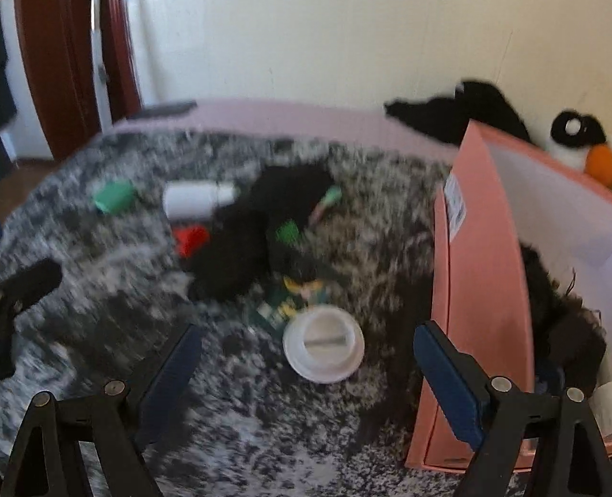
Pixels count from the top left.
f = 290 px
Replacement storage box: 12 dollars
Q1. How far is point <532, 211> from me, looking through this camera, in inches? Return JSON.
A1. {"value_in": 11.0}

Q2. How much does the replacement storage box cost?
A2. 12 dollars

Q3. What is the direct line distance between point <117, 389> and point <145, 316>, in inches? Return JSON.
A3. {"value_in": 7.6}

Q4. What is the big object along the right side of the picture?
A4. It is an open pink or salmon-coloured box with dark items inside.

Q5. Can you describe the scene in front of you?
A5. A surface with a mottled black, grey and white pattern holds a scatter of small items, including green, red and white ones around a dark, crumpled-looking object. An open container with dark things in it stands to one side, with more dark items behind it. A pale wall is in the background, and your gripper jaws show along the bottom edge.

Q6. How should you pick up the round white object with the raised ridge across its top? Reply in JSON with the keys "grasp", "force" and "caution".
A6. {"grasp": "close the jaws on the raised ridge or on opposite sides of the rim", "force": "gentle but firm", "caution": "avoid catching the colourful item just behind it"}

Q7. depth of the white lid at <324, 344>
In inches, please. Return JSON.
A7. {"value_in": 8.1}

